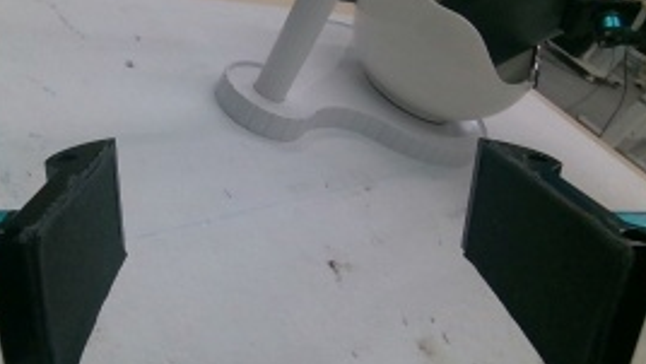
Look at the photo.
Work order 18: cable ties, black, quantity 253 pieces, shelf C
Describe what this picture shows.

Two dark gripper fingers are open over a scuffed white surface, with a pale rounded container and a post on a curved, ridged base ahead of them.

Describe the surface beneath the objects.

It is a flat white surface with scuffs and small dark specks.

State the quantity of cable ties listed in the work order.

The work order lists 253 pieces of cable ties.

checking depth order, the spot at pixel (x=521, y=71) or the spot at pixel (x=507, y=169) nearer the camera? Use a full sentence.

Between the spot at pixel (x=521, y=71) and the spot at pixel (x=507, y=169), the one closer to the camera is the spot at pixel (x=507, y=169).

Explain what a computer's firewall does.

A firewall monitors network traffic and blocks connections that its rules don't allow.

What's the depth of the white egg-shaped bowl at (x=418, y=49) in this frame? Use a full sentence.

The range from the camera to the white egg-shaped bowl at (x=418, y=49) is 0.338m.

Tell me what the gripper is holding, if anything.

Nothing

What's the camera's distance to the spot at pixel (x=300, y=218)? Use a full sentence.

The spot at pixel (x=300, y=218) has a depth from the camera of 0.255m.

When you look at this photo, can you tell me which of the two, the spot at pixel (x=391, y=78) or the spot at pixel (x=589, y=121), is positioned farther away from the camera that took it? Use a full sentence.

Comparing how far the spot at pixel (x=391, y=78) and the spot at pixel (x=589, y=121) are from the camera, the farther is the spot at pixel (x=589, y=121).

